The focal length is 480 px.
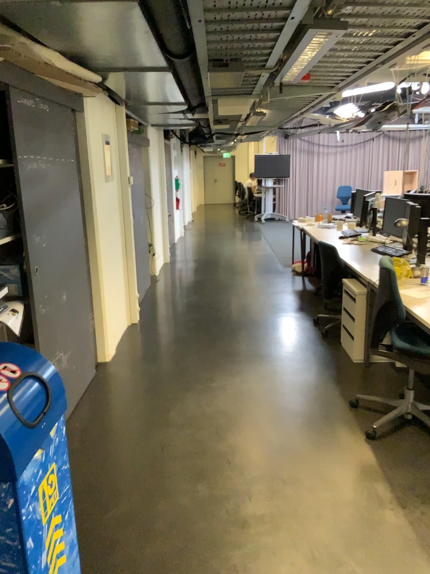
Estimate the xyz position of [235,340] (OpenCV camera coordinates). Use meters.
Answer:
(0.20, 0.56, 4.48)

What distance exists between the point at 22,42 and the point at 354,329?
117 inches

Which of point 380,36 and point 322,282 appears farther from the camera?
point 322,282

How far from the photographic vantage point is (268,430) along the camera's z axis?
2.96 m

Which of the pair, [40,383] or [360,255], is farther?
[360,255]

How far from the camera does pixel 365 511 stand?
2.27 meters

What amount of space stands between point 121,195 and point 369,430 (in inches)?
122

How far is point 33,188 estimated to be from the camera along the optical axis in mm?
2762

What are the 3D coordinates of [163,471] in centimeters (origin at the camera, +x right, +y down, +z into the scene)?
(-27, 102, 259)

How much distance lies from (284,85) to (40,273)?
1.94 m

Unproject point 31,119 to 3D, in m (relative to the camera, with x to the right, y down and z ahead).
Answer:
(-1.04, -0.92, 2.72)

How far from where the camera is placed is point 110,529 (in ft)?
7.13

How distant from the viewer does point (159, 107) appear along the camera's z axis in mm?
4973

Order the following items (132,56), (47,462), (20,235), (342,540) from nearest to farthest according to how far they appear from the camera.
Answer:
1. (47,462)
2. (342,540)
3. (132,56)
4. (20,235)

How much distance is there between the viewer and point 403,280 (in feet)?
9.32

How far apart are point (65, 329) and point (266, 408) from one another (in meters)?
1.42

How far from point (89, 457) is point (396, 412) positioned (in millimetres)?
1828

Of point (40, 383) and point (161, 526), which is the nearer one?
point (40, 383)

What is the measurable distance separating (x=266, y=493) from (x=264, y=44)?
2.12 metres

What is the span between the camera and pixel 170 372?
3.83 meters

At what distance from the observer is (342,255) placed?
14.2ft

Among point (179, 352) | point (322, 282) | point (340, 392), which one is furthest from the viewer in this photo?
point (322, 282)

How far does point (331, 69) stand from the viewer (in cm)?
289
